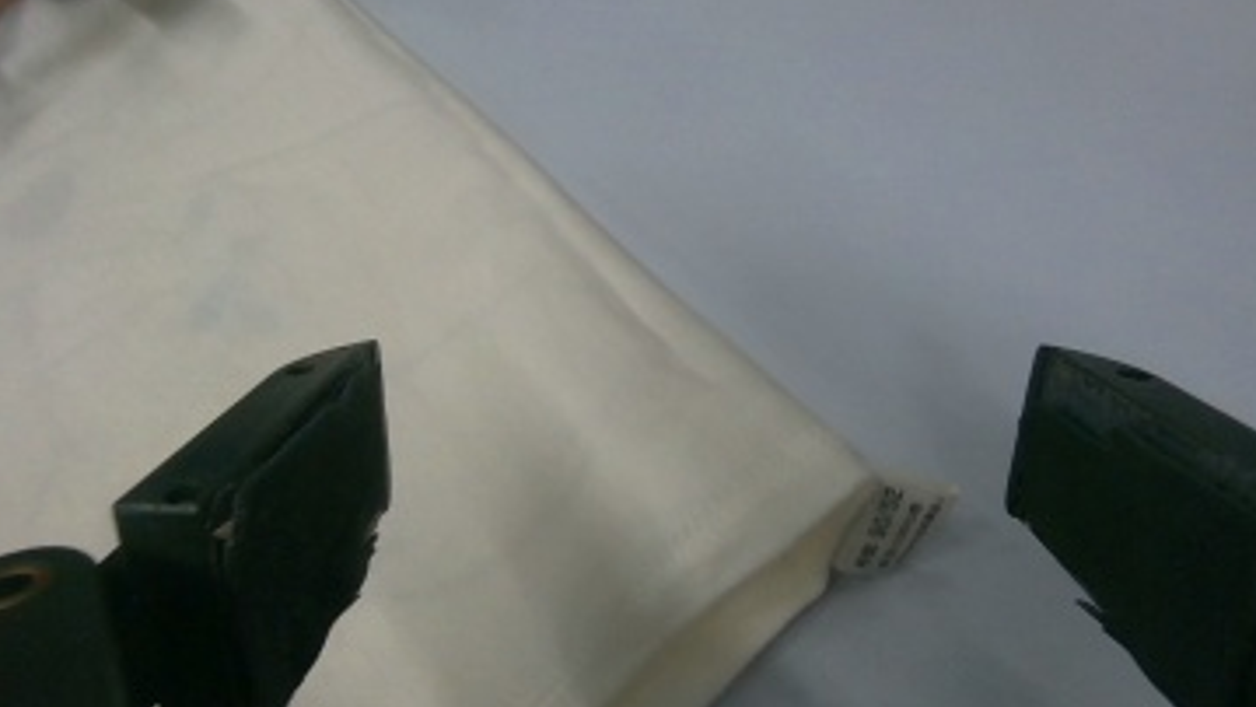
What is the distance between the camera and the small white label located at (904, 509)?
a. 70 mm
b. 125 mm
b
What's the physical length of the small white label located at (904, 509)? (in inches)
0.7 in
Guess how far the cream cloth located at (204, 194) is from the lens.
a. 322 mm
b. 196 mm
b
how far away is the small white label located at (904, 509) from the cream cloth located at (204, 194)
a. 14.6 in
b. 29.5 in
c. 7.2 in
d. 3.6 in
c
